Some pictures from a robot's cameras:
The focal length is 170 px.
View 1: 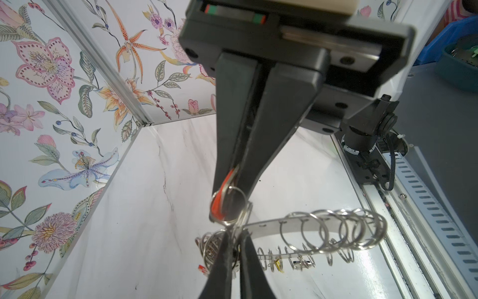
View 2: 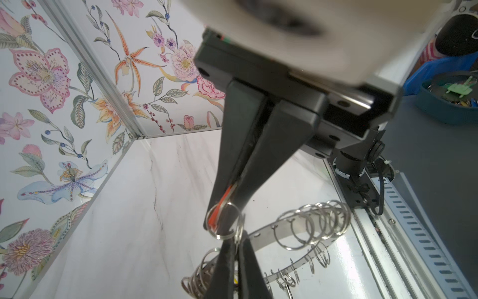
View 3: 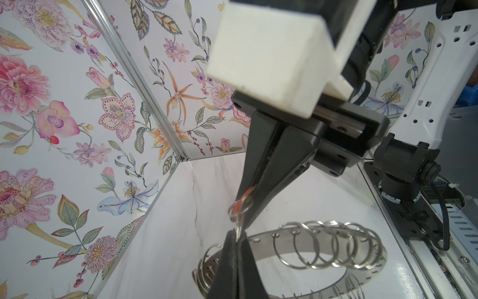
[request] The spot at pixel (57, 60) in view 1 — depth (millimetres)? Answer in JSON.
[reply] {"answer_mm": 506}
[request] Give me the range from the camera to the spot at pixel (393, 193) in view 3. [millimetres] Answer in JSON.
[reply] {"answer_mm": 368}
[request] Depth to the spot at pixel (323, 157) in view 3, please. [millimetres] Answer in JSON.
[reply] {"answer_mm": 140}
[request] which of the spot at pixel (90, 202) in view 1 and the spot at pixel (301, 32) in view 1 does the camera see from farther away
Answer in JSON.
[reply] {"answer": "spot at pixel (90, 202) in view 1"}
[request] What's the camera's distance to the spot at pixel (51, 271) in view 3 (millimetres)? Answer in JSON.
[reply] {"answer_mm": 417}
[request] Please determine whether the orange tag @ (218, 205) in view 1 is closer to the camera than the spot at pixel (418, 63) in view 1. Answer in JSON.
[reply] {"answer": true}
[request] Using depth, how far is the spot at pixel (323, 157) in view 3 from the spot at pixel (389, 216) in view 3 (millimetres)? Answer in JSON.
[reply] {"answer_mm": 371}
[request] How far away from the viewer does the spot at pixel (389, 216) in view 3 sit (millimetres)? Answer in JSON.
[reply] {"answer_mm": 365}
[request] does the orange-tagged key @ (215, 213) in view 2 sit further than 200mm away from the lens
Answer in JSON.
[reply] {"answer": false}
